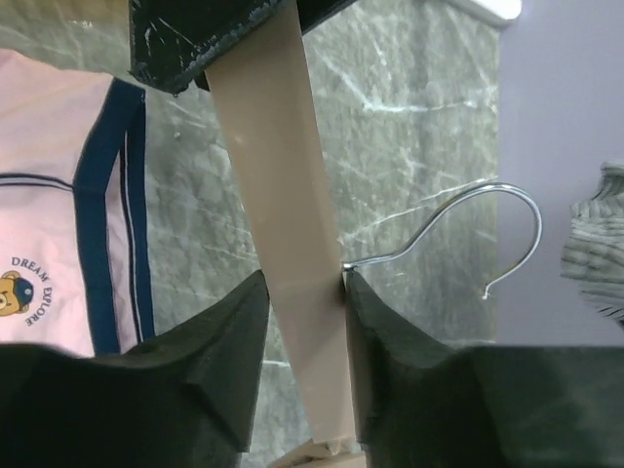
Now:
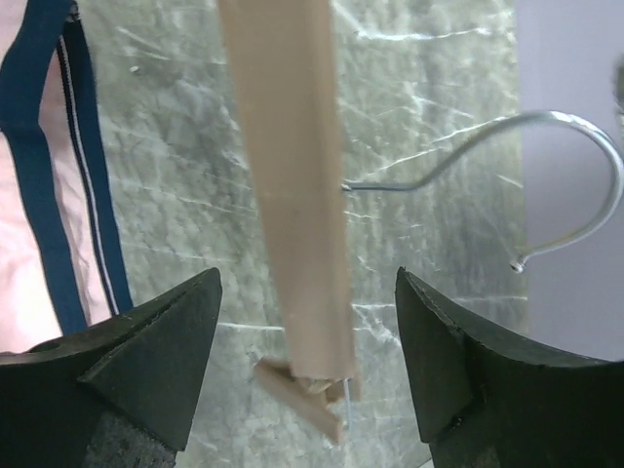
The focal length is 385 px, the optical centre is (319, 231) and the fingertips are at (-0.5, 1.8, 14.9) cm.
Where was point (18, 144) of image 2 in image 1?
[83, 202]
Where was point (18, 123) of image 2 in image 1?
[86, 186]
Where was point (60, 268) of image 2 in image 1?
[102, 304]
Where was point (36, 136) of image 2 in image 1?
[98, 195]
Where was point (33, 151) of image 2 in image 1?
[94, 207]
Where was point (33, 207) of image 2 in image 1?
[87, 252]
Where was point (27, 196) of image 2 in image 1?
[83, 243]
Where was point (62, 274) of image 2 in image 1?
[103, 309]
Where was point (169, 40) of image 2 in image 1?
[208, 111]
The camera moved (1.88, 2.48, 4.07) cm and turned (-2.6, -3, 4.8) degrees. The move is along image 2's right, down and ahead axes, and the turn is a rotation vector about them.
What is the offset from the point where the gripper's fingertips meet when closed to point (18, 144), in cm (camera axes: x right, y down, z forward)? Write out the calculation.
Same point in image 1: (83, 202)
Lens distortion: small
Corrected for the turn = (83, 202) rotated by (2.6, 3, -4.8) degrees = (107, 204)
Shift in x = 107 - 18 = 89 px
Pixels from centre = 107 - 319 = -212 px
Depth = (focal length * move right - pixels from centre * move ahead) / shift = (385 * 1.88 - (-212) * 4.07) / 89 = (723.8 - (-862.84)) / 89 = 1586.64 / 89 = 17.8 cm
Right of the camera: about -14.1 cm
Down from the camera: about -4.1 cm
Offset = (right, down, depth) - fingertips = (-14.1, -4.1, 17.8) - (-0.5, 1.8, 14.9) = (-13.6, -5.9, 2.9) cm
Between the fingers? no
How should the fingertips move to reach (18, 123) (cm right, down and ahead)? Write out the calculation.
Same point in image 1: (86, 186)
Lens distortion: small
Corrected for the turn = (86, 186) rotated by (2.6, 3, -4.8) degrees = (108, 188)
Shift in x = 108 - 18 = 90 px
Pixels from centre = 108 - 319 = -211 px
Depth = (focal length * move right - pixels from centre * move ahead) / shift = (385 * 1.88 - (-211) * 4.07) / 90 = (723.8 - (-858.77)) / 90 = 1582.57 / 90 = 17.6 cm
Right of the camera: about -14.0 cm
Down from the camera: about -5.0 cm
Offset = (right, down, depth) - fingertips = (-14.0, -5.0, 17.6) - (-0.5, 1.8, 14.9) = (-13.5, -6.8, 2.7) cm
Between the fingers? no
